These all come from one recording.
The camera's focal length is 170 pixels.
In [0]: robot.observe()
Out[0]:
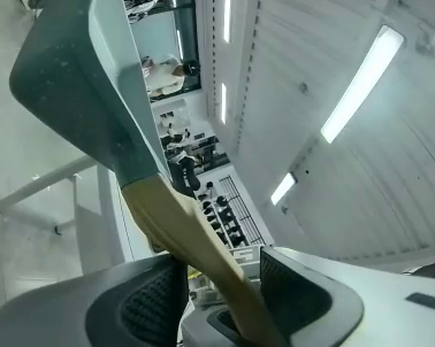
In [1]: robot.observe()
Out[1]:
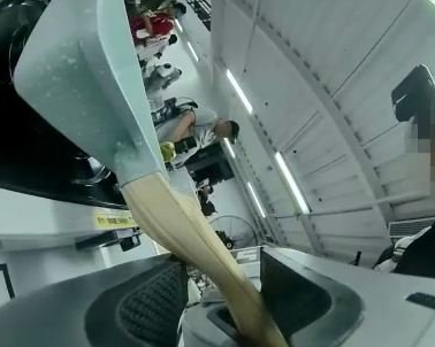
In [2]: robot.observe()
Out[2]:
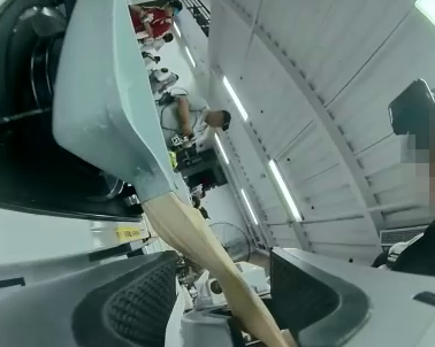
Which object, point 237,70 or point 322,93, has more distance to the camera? Point 237,70.
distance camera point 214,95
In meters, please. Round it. About 3.9 m.
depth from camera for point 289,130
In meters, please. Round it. About 2.8 m.
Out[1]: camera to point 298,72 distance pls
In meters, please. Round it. About 1.9 m.
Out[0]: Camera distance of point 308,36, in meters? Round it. About 1.6 m.
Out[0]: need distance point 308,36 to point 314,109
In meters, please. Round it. About 1.0 m.
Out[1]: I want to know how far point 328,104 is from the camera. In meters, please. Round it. About 1.8 m.
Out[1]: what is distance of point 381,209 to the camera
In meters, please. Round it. About 1.5 m.
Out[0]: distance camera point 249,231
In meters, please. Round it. About 4.3 m.
